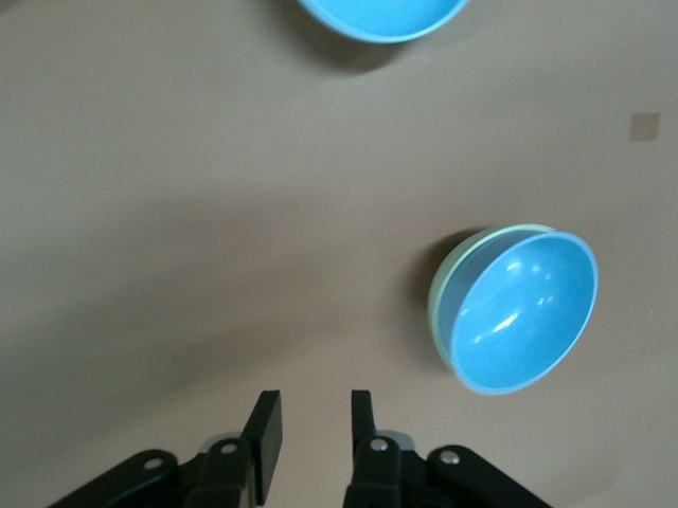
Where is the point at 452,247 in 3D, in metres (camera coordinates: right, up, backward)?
(0.095, 0.010, -0.354)

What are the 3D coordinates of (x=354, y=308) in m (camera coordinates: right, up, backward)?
(0.010, -0.042, -0.350)

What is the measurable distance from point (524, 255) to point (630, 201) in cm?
13.9

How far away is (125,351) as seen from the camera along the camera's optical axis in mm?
318

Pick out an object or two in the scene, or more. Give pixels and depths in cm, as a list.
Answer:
- blue bowl (521, 313): 34.7 cm
- green bowl (439, 291): 30.6 cm

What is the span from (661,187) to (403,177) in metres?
0.258

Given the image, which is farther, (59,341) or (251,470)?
(59,341)

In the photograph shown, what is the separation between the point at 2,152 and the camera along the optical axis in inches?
10.47

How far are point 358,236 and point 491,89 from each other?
0.157m

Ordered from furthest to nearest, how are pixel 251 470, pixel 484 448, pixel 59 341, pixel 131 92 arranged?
pixel 484 448 > pixel 59 341 > pixel 131 92 > pixel 251 470

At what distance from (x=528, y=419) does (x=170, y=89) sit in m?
0.448

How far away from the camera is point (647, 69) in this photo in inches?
13.70

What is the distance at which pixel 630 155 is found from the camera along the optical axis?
1.202ft

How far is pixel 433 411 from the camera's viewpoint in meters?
0.398

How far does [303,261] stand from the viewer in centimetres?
32.9

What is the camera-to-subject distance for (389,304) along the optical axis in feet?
1.168

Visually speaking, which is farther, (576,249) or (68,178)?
(576,249)

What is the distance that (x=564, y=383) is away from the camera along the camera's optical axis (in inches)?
16.70
